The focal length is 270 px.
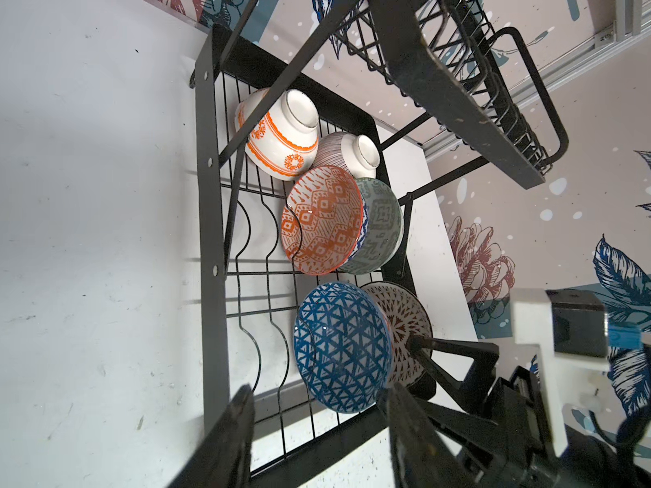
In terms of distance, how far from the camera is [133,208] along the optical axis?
0.246 metres

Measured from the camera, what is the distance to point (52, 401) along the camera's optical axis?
182 mm

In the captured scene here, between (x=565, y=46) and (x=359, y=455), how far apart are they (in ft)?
2.635

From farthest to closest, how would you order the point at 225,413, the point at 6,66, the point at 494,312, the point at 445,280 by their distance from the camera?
1. the point at 494,312
2. the point at 445,280
3. the point at 6,66
4. the point at 225,413

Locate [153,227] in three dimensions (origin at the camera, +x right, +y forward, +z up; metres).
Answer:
(-0.162, 0.253, 0.014)

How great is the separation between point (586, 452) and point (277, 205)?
340 mm

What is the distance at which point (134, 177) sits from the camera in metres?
0.253

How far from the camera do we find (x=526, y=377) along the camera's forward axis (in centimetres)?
23.3

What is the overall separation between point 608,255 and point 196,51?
0.788 meters

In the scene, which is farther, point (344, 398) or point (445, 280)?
point (445, 280)

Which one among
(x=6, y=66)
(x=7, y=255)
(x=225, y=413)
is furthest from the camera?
(x=6, y=66)

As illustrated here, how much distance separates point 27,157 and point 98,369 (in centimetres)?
16.3

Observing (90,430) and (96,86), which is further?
(96,86)

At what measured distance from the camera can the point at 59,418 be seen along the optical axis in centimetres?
18.2

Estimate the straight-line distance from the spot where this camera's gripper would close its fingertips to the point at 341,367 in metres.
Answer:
0.198

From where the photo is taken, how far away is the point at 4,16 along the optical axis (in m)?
0.219

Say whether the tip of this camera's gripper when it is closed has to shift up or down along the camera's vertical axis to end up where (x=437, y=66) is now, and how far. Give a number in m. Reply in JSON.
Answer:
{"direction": "up", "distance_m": 0.118}

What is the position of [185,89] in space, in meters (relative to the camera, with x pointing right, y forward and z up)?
(-0.166, 0.316, 0.171)

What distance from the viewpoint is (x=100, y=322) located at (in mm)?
210

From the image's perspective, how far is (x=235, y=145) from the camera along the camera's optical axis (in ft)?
0.723

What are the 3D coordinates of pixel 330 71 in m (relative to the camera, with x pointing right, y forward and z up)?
(0.009, 0.521, 0.310)

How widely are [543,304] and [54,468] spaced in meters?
0.326

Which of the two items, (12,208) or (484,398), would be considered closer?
(12,208)

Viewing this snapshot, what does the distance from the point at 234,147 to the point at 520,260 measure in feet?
2.283

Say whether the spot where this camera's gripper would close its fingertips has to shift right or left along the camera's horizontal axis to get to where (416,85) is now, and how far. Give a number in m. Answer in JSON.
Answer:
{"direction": "right", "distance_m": 0.043}

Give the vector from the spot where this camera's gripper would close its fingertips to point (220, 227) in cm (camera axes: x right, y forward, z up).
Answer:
(-8.4, 12.7, 6.2)

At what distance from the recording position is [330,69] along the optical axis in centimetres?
51.6
